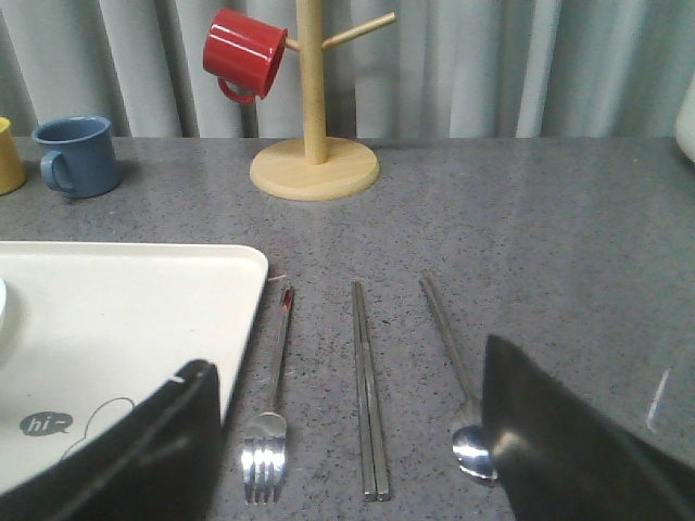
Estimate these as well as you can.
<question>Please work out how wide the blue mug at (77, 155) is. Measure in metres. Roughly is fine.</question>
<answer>Approximately 0.07 metres</answer>
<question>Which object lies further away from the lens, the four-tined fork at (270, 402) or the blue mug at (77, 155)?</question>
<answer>The blue mug</answer>
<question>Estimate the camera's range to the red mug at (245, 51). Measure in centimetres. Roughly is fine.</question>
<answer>Approximately 52 centimetres</answer>
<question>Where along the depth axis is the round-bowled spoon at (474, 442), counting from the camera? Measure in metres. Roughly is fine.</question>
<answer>Approximately 0.32 metres</answer>
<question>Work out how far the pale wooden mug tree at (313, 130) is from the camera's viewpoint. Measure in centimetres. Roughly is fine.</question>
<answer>Approximately 60 centimetres</answer>
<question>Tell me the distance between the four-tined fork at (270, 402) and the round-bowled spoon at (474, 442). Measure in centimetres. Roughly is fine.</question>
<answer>Approximately 13 centimetres</answer>
